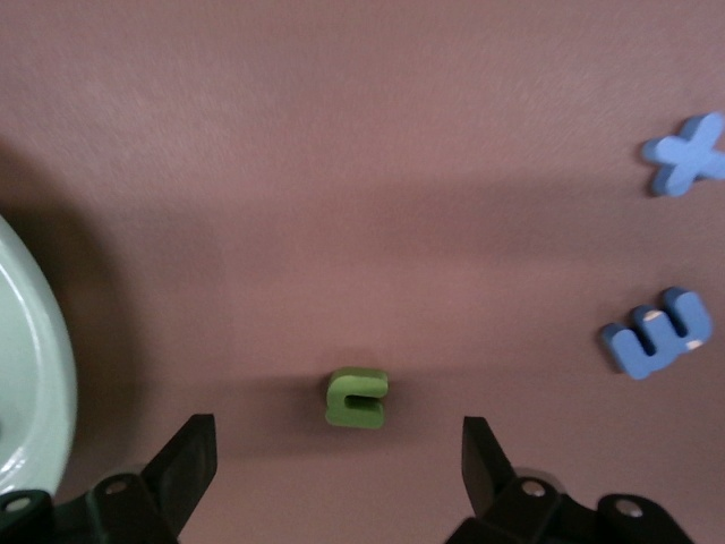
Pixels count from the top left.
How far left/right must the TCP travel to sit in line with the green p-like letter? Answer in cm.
right by 0.6 cm

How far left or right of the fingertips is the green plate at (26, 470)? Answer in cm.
left by 12.8 cm

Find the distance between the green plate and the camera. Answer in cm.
around 17.8 cm

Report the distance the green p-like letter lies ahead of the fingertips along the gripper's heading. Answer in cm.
around 1.3 cm

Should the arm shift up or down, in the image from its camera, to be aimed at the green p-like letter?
up

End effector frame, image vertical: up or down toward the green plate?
down

